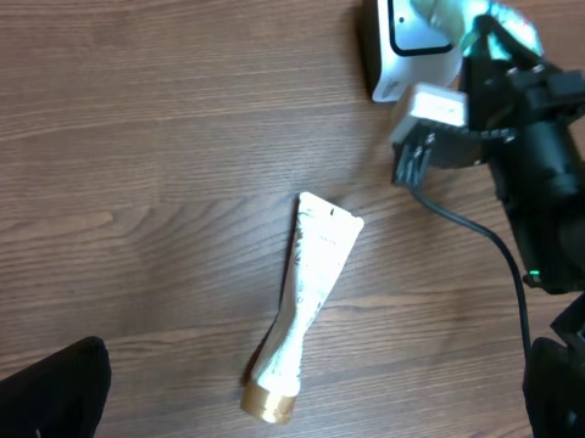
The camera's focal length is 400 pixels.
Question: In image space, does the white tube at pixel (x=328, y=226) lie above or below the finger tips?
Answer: Above

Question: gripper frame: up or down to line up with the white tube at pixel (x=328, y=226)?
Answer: Down

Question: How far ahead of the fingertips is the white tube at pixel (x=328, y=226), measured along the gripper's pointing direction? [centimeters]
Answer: About 28.0 centimeters

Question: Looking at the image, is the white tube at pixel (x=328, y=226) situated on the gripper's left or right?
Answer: Right

